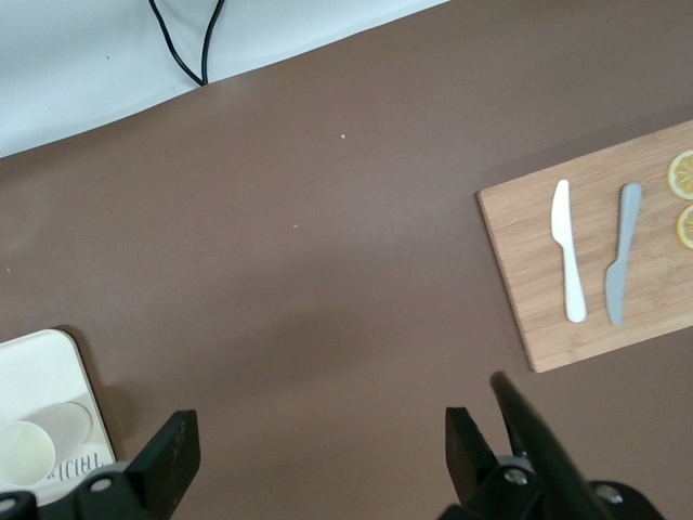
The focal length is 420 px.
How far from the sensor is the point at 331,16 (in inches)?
20.33

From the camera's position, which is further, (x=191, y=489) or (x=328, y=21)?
(x=191, y=489)

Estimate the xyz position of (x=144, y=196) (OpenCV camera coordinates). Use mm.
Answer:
(-262, -83, 534)

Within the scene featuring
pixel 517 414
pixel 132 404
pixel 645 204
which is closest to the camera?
pixel 517 414

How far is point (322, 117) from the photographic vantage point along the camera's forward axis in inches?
20.50

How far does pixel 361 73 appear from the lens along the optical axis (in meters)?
0.516

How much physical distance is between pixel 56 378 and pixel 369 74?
1.851 ft

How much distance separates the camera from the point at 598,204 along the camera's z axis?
1.635ft

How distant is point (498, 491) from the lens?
98 mm

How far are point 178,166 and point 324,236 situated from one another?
207mm

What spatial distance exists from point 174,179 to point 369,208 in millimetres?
251

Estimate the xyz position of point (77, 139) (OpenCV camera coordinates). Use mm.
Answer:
(-349, -158, 534)

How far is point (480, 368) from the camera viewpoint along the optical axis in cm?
52.9

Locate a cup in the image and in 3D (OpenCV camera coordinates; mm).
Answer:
[24,453], at (-388, 229, 496)

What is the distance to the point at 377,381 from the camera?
0.534 metres

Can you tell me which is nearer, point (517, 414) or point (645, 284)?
point (517, 414)

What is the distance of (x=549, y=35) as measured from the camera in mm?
505

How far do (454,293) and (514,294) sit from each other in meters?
0.072
